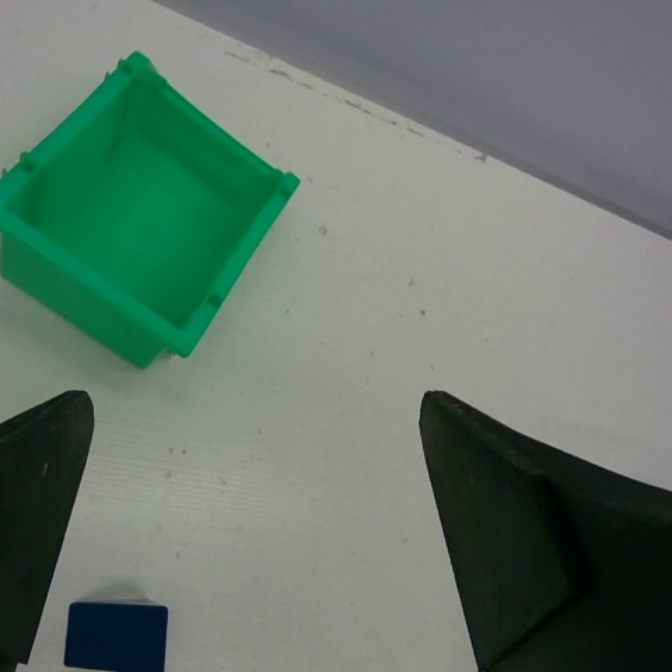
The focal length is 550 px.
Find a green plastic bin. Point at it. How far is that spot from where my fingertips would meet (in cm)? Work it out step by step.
Where the fingertips would meet: at (250, 430), depth ≈ 14.8 cm
Green plastic bin: at (136, 213), depth ≈ 37.3 cm
Ahead = object depth - fingertip depth = 37.3 - 14.8 = 22.5 cm
Right of the fingertips ≈ -9.1 cm
Down from the fingertips ≈ -11.1 cm
Total distance = sqrt(ahead^2 + right^2 + down^2) = sqrt(22.5^2 + (-9.1)^2 + (-11.1)^2) = 26.7 cm
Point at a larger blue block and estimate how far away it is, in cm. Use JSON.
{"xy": [111, 636], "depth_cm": 26.8}
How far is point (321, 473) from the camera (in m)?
0.373
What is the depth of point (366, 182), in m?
0.483
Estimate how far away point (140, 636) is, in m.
0.266
